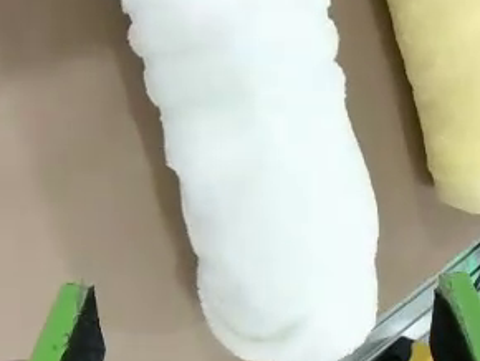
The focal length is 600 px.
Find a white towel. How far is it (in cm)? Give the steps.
Position in the image: (250, 151)
Endpoints: (164, 144), (347, 104)
Apparent size = sqrt((347 - 164)**2 + (144 - 104)**2) = 187 px
True size ~ 7.5 cm
Depth = focal length * true size / apparent size = 600 * 7.5 / 187 = 24.1 cm
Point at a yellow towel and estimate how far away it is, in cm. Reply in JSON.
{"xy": [457, 20], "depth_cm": 30.0}
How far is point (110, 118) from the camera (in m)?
0.26
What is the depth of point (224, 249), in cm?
23.9
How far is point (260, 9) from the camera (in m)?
0.22
